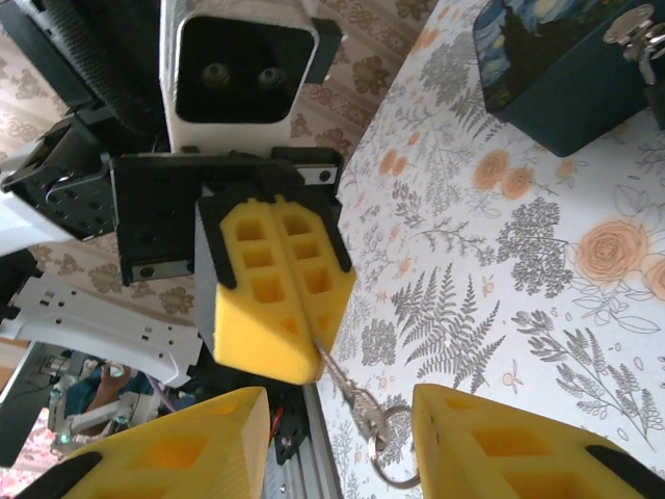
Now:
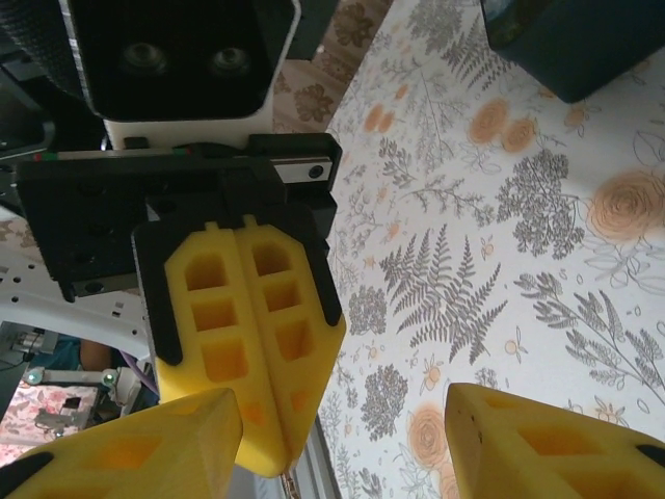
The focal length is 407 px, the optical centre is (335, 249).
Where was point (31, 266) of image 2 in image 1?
[73, 292]
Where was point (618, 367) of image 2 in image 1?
[601, 398]
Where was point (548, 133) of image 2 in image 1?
[542, 183]
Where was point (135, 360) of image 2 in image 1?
[158, 382]
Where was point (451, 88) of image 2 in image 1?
[458, 138]
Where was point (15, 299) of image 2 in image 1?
[58, 321]
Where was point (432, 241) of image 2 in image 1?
[439, 279]
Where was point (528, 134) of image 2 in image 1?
[525, 183]
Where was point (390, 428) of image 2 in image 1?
[397, 456]
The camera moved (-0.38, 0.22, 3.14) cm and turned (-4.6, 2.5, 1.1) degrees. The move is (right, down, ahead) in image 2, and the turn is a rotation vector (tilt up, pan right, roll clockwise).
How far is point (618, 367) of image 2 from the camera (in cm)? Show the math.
Match in image 1: (601, 398)
Lens distortion: small
With the camera's turn undone = (601, 398) rotated by (4.6, -2.5, -1.1) degrees = (573, 354)
Parallax in x = 573 - 618 = -45 px
Pixels from centre = 573 - 335 = 238 px
Depth = (focal length · move right - pixels from centre · move ahead) / parallax = (407 · (-0.38) - 238 · 3.14) / (-45) = (-154.66 - 747.32) / (-45) = -901.98 / (-45) = 20.0 cm
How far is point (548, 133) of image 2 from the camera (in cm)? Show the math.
Match in image 1: (542, 183)
Lens distortion: small
With the camera's turn undone = (542, 183) rotated by (4.6, -2.5, -1.1) degrees = (522, 147)
Parallax in x = 522 - 548 = -26 px
Pixels from centre = 522 - 335 = 187 px
Depth = (focal length · move right - pixels from centre · move ahead) / parallax = (407 · (-0.38) - 187 · 3.14) / (-26) = (-154.66 - 587.18) / (-26) = -741.84 / (-26) = 28.5 cm
